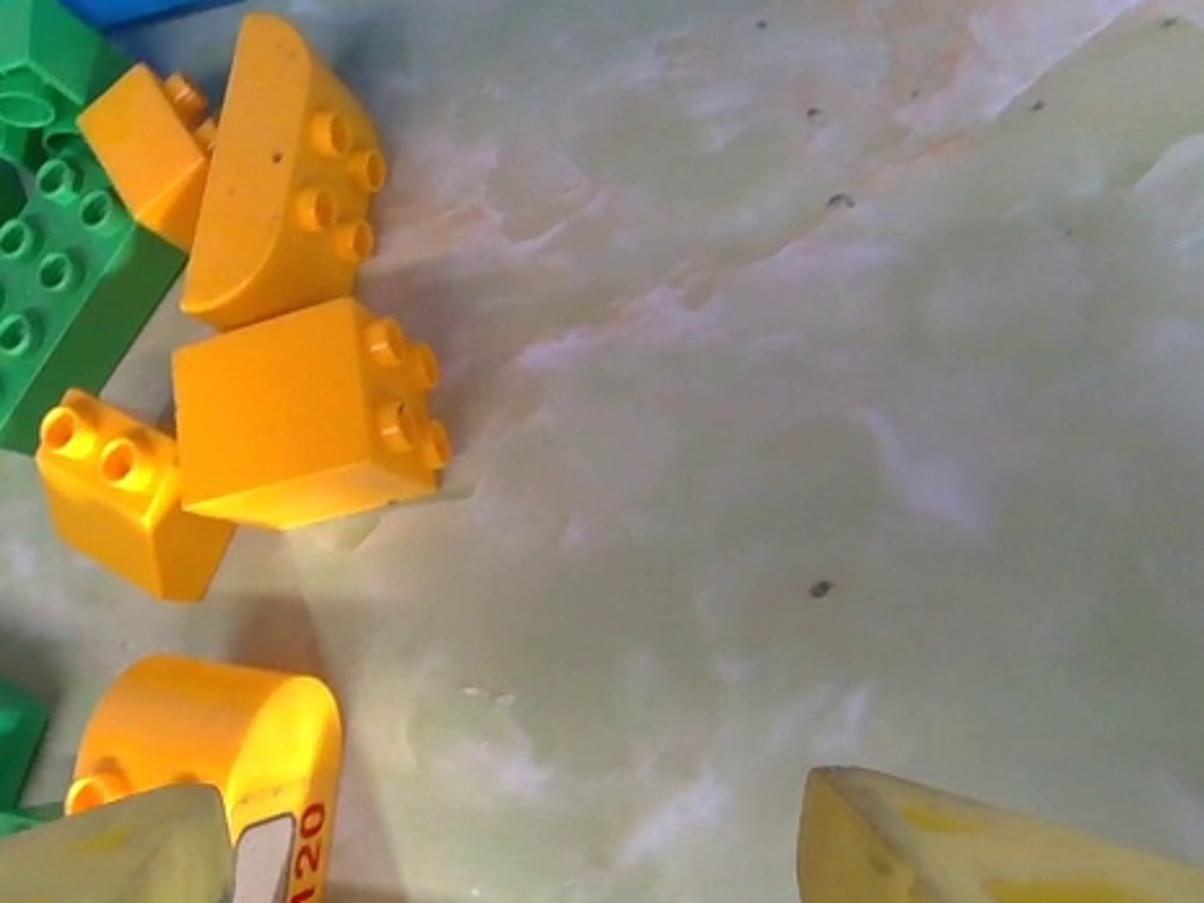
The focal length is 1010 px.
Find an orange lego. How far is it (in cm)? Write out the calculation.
Position in the image: (105, 465)
Opposite edges: (39, 442), (221, 552)
Apparent size = √((221 - 39)² + (552 - 442)²) = 213 px
True size ≈ 4.2 cm
Distance = focal length × true size / apparent size = 1010 × 4.2 / 213 = 19.9 cm
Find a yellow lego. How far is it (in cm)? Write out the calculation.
Position in the image: (307, 426)
Opposite edges: (180, 444), (435, 385)
Apparent size = √((435 - 180)² + (444 - 385)²) = 262 px
True size ≈ 5.0 cm
Distance = focal length × true size / apparent size = 1010 × 5.0 / 262 = 19.3 cm
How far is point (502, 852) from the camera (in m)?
0.18
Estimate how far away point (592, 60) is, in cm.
21.1
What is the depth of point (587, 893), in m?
0.18
